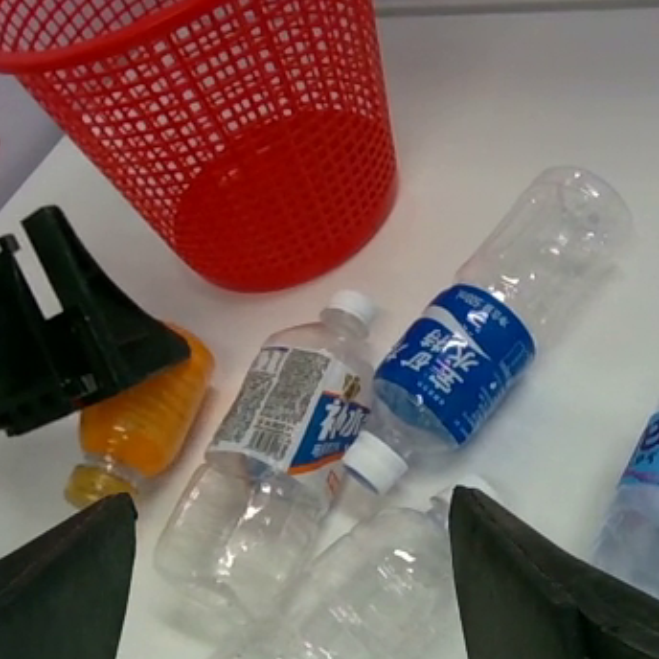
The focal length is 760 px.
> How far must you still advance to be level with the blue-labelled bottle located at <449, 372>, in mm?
176 millimetres
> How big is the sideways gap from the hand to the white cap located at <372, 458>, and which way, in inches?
right by 1.3 inches
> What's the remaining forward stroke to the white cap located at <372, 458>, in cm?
14.8 centimetres
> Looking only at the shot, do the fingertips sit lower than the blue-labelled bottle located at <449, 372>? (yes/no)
yes
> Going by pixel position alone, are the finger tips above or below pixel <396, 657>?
above
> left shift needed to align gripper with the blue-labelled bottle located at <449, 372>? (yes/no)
no
